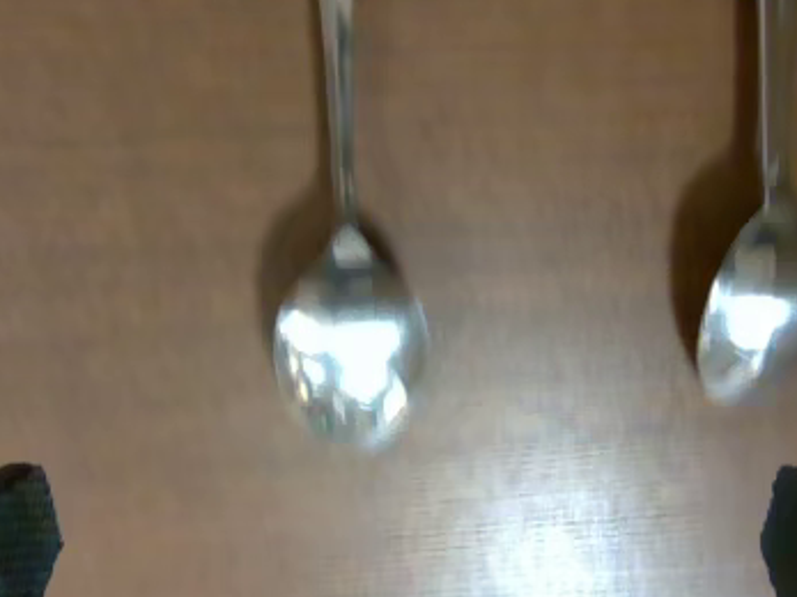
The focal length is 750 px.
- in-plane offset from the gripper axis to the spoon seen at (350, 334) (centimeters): left: 1.5 / down: 3.9
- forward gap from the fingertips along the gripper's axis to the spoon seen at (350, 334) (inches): 4.0
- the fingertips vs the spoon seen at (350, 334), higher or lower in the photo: lower
